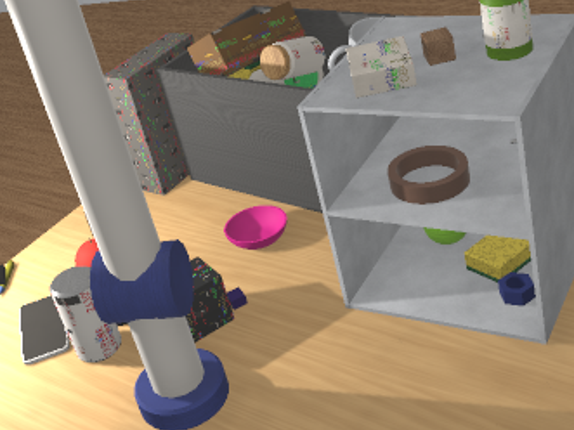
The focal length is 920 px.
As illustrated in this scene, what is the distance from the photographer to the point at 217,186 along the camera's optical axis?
158.8 cm

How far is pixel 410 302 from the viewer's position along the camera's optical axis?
1.223m

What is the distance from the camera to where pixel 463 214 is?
1098mm

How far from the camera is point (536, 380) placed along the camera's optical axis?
1.077 meters

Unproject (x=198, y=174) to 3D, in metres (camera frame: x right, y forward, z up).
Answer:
(-0.155, 1.604, 0.072)

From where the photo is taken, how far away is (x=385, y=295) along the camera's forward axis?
1.244 m

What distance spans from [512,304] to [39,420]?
618 millimetres

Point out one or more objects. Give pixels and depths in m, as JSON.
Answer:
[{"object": "cube", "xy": [437, 45], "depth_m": 1.085}, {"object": "bottle", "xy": [505, 11], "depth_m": 1.033}, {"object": "bowl", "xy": [255, 226], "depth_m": 1.448}, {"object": "can", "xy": [82, 316], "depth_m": 1.214}]

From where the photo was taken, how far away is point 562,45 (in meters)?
1.069

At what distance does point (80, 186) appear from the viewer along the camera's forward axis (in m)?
0.967

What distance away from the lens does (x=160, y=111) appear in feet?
5.103

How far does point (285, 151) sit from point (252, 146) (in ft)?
0.227

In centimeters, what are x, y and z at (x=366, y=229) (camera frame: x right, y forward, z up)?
(10.7, 126.9, -1.9)
